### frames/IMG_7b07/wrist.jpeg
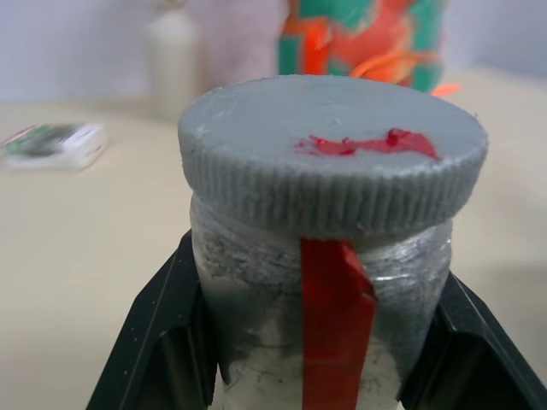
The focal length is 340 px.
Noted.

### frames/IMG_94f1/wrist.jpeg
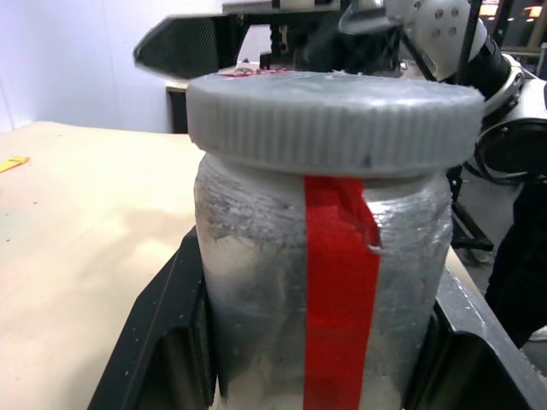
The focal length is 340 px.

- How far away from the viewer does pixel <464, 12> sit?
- It's about 220 mm away.
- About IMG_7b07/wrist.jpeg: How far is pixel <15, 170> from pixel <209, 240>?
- My estimate is 352 mm.
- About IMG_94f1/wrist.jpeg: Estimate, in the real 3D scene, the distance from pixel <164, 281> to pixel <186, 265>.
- Approximately 6 mm.
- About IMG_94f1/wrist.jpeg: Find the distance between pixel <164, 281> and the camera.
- Depth: 66 mm.
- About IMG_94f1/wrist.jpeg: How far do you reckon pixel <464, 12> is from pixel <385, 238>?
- Just about 239 mm.
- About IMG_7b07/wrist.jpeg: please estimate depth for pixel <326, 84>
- Its depth is about 73 mm.
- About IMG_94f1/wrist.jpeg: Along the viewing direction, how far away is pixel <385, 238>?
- About 55 mm from the camera.
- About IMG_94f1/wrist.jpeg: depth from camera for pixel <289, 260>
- The camera is 56 mm from pixel <289, 260>.
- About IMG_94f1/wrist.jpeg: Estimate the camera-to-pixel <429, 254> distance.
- Somewhere near 57 mm.
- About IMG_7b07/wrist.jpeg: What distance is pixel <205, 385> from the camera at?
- Pixel <205, 385> sits about 67 mm away.
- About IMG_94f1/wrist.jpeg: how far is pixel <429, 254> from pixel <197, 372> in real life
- Straight line: 47 mm.
